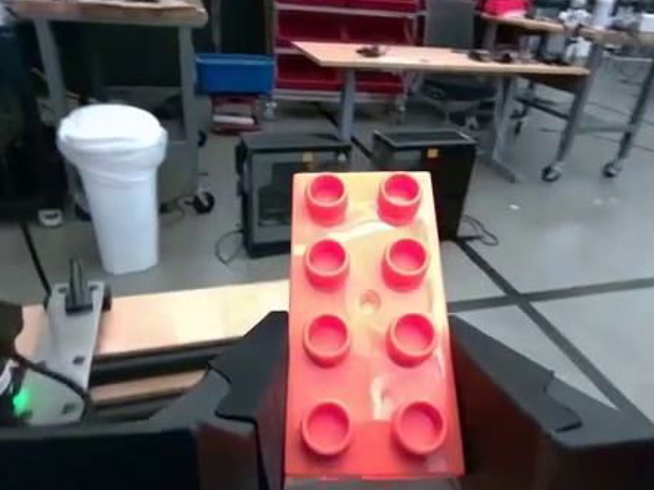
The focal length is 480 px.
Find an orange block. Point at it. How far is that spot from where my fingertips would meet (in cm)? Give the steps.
Where the fingertips would meet: pixel (373, 330), depth ≈ 10.9 cm
Orange block: pixel (374, 427), depth ≈ 8.3 cm
Forward = object depth − fingertip depth = 8.3 − 10.9 = -2.6 cm
Right of the fingertips ≈ -0.2 cm
Down from the fingertips ≈ 1.2 cm
Total distance = √(forward² + right² + down²) = √((-2.6)² + (-0.2)² + 1.2²) = 2.9 cm
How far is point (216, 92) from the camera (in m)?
3.27
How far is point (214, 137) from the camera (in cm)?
348.9
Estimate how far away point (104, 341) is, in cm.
46.1
